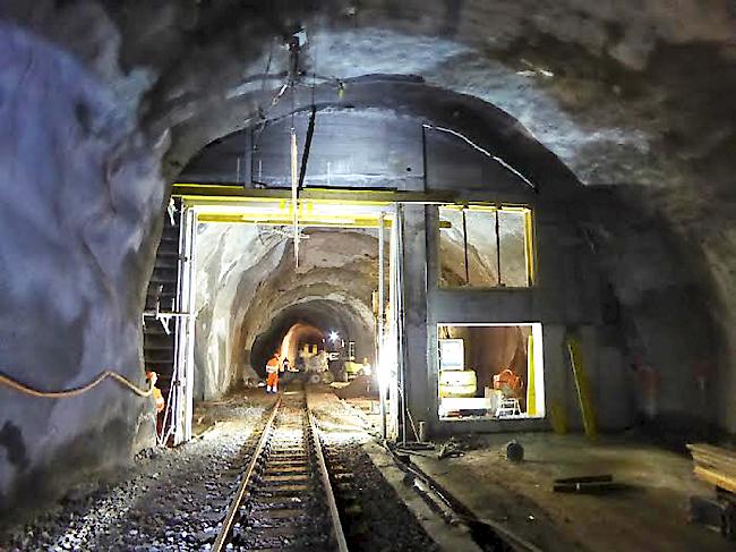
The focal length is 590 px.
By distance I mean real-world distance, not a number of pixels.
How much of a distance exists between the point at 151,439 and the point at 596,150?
8050 millimetres

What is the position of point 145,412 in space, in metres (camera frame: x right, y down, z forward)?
(-3.27, 2.00, 8.65)

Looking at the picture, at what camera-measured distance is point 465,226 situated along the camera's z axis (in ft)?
40.2

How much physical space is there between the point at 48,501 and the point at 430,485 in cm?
407

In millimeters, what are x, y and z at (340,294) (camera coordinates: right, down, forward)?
(-1184, 773, 25094)

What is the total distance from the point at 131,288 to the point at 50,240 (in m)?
2.74

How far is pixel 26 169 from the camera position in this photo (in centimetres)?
520

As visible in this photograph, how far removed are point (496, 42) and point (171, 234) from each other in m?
6.72

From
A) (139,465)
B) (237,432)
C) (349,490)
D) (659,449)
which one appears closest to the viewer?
(349,490)

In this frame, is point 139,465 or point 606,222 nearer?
point 139,465

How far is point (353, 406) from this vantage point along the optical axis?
639 inches

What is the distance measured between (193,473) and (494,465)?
404cm

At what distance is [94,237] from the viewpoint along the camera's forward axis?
6992 millimetres

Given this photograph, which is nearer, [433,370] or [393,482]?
[393,482]

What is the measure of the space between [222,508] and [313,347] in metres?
34.9

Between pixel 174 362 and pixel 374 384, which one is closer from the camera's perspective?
pixel 174 362

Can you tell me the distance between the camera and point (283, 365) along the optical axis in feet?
114

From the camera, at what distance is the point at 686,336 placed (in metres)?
9.94

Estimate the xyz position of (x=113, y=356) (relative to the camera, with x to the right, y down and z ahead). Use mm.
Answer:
(-3252, 1028, 7523)

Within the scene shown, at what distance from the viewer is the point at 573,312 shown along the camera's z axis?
11008 mm

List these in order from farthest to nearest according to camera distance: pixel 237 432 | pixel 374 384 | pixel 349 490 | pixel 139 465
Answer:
pixel 374 384 > pixel 237 432 > pixel 139 465 > pixel 349 490

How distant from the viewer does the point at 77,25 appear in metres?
4.99

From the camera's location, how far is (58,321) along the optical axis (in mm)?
5902
